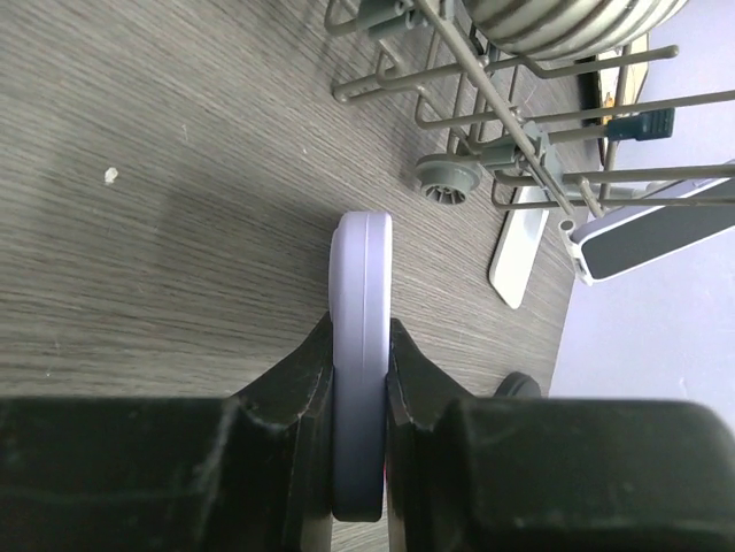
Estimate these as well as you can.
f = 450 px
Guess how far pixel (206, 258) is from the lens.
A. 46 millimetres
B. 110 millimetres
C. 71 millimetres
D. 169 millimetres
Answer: D.
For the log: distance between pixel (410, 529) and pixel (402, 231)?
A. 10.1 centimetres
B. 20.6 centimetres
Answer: B.
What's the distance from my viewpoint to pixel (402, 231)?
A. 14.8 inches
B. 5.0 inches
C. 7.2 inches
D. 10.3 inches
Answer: D.
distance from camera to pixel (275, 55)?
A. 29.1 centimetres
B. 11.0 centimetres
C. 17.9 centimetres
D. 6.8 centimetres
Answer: C.
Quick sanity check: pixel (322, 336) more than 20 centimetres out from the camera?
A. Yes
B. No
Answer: B.
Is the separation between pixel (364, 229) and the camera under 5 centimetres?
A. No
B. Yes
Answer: A.
